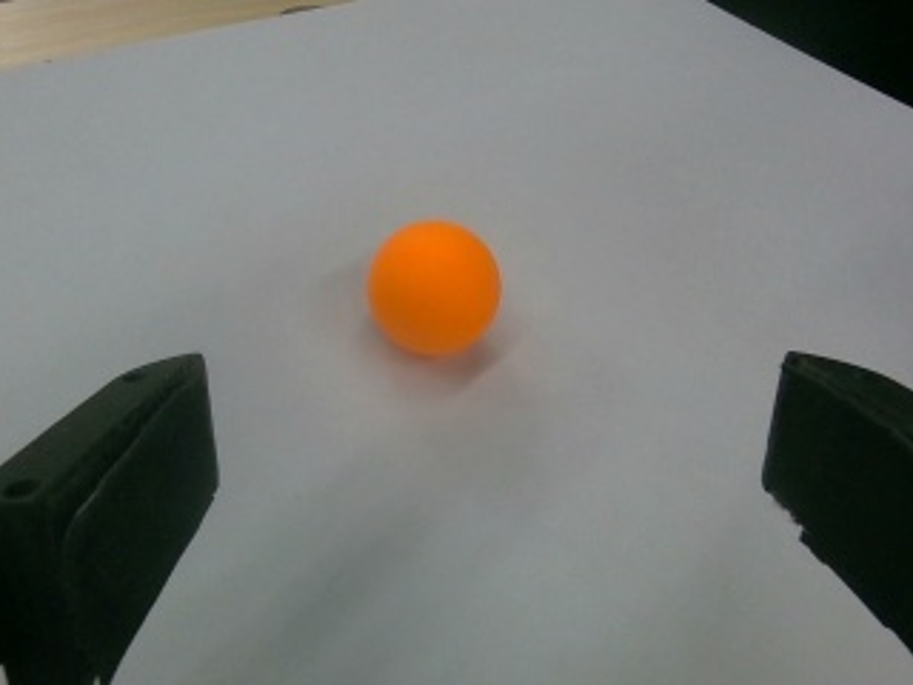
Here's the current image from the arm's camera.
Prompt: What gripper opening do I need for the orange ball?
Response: 38 millimetres

